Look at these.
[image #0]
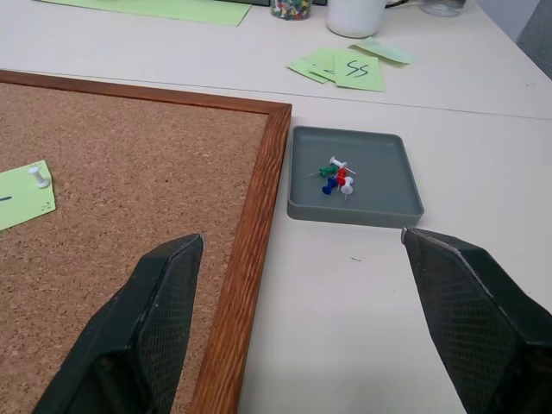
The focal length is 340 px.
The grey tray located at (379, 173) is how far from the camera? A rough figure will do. 251 millimeters
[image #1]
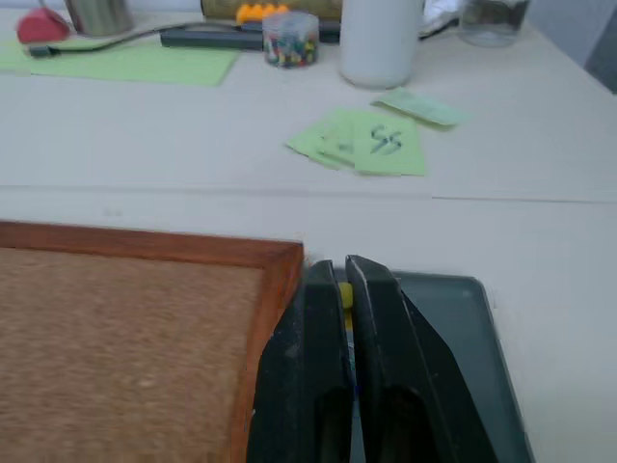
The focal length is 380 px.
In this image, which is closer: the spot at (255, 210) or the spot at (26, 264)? The spot at (26, 264)
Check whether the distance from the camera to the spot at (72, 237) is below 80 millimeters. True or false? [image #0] False
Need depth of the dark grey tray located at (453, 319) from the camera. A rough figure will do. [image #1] 178 millimeters
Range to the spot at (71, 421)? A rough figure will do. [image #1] 136 millimeters
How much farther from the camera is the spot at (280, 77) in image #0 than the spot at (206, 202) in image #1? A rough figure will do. 117 millimeters
